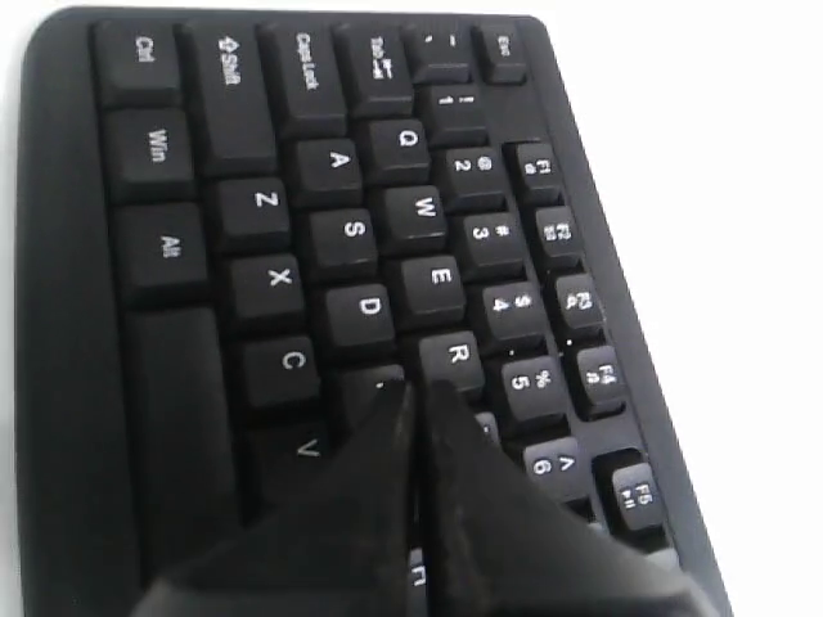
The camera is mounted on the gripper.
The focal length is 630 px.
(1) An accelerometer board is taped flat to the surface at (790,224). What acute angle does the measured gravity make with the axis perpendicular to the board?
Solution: 0 deg
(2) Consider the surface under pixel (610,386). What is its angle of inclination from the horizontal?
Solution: 4 deg
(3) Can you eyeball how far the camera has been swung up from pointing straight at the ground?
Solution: 25 deg
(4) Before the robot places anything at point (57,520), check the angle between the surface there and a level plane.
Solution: 24 deg
